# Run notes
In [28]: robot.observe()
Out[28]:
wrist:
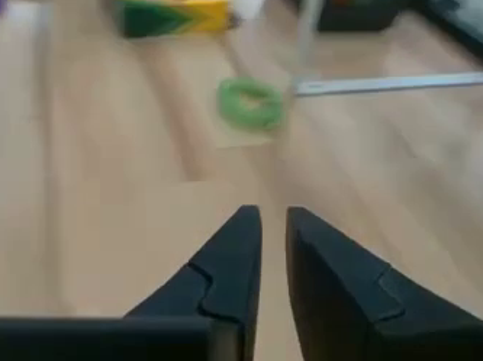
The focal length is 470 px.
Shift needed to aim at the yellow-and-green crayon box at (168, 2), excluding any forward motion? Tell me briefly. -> Shift it 66 millimeters left and 28 millimeters up.
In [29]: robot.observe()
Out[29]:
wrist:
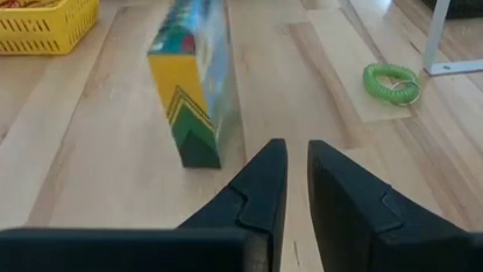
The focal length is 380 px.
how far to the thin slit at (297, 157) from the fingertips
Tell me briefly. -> 161 millimeters from the fingertips.
